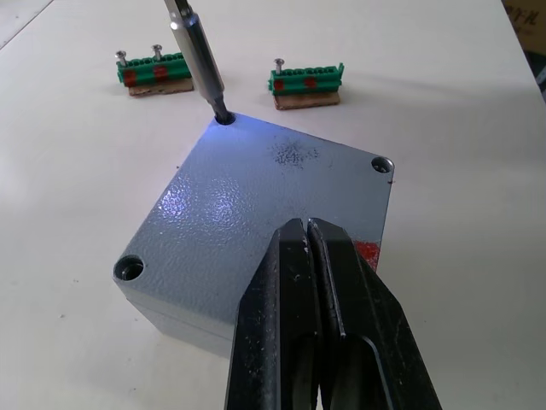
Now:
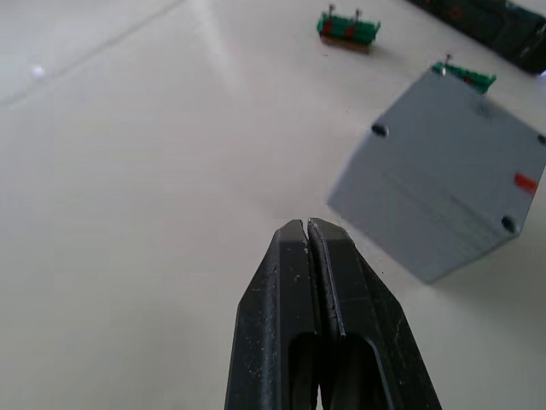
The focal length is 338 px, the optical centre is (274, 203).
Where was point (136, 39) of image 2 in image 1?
out of view
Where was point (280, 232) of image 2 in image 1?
on the gripper
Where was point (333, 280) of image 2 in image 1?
on the gripper
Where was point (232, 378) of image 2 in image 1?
on the gripper
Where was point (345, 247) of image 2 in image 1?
on the gripper
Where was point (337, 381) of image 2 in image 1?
on the gripper
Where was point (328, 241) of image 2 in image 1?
on the gripper
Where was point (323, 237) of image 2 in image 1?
on the gripper
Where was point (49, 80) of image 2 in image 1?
out of view
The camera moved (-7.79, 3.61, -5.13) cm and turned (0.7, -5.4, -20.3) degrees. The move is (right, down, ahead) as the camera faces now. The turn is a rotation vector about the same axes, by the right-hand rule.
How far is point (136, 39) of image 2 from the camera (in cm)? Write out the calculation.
Match in image 1: out of view, so can't triangulate
Depth ≈ 24.9 cm
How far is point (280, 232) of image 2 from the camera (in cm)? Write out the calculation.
Match in image 1: it moves with the camera, so can't triangulate
Depth ≈ 8.2 cm
